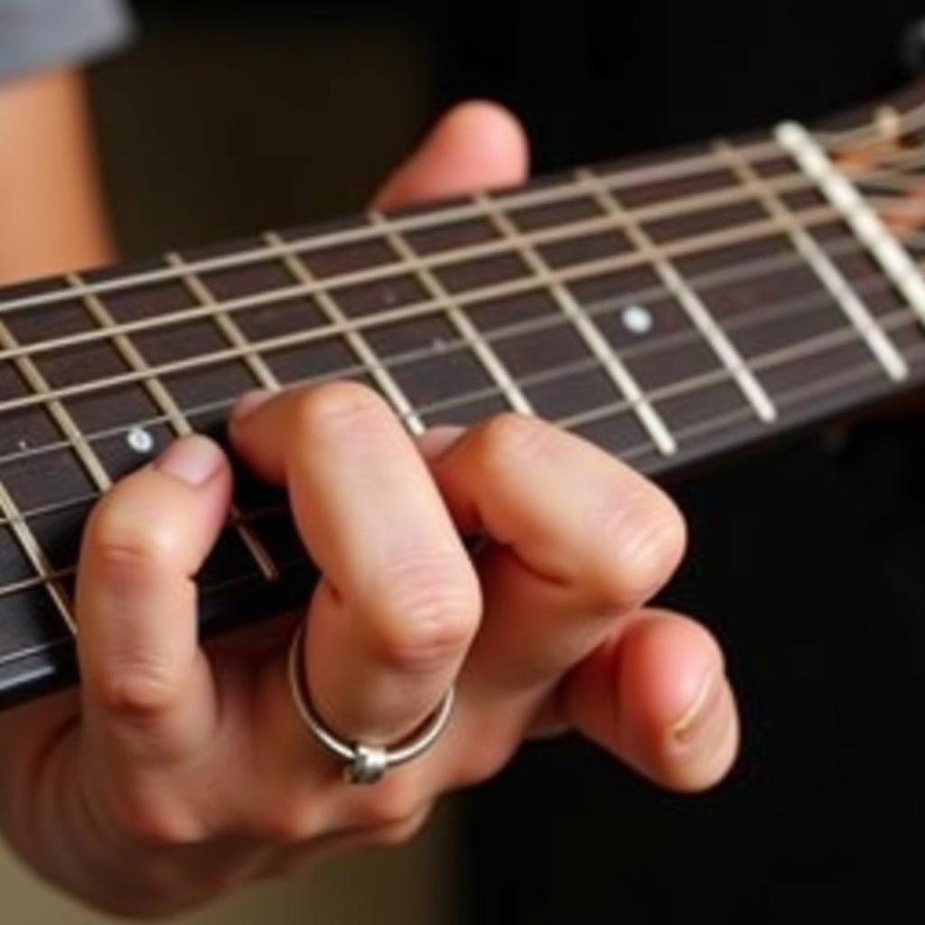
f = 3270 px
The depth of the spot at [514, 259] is 47.7 cm.
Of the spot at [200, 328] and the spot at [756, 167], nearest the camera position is the spot at [200, 328].
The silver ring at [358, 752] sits 42.0 cm from the camera.
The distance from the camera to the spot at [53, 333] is 42.4 cm.
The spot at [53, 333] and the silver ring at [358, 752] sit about 6.7 cm from each other.
